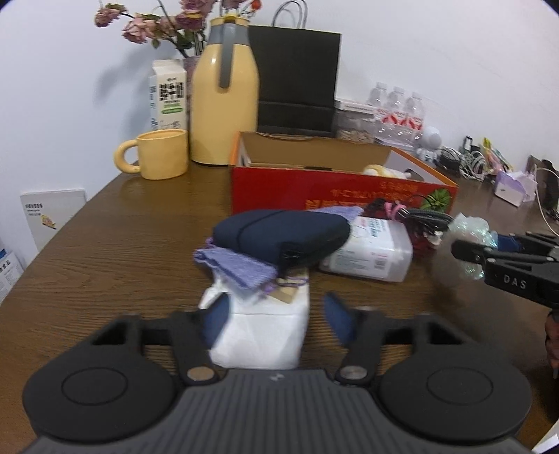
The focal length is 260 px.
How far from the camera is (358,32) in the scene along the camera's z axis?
0.564m

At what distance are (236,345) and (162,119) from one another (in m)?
0.532

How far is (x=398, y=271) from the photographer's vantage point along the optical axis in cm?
22.3

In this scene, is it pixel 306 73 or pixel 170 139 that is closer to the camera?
pixel 170 139

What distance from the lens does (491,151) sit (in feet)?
2.337

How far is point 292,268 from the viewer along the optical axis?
0.563ft

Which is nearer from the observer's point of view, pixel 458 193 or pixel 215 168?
pixel 215 168

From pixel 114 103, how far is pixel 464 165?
1169 mm

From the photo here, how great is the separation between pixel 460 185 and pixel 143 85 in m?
0.955

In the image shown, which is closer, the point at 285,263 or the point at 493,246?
the point at 285,263

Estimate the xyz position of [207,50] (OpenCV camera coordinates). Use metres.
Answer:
(-0.135, -0.352, 0.400)

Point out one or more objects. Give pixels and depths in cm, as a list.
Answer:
- brown table [122, 244]: 26.0 cm
- white folded pack [265, 335]: 17.0 cm
- purple cloth [234, 265]: 18.7 cm
- navy pouch [279, 237]: 17.7 cm

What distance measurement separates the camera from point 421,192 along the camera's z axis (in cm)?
31.5

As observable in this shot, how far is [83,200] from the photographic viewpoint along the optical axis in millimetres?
759

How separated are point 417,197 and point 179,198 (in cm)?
34.1

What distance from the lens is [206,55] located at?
1.319 ft

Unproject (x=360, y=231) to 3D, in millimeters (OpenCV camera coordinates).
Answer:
(77, -2, 234)

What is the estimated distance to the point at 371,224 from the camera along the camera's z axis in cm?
24.8
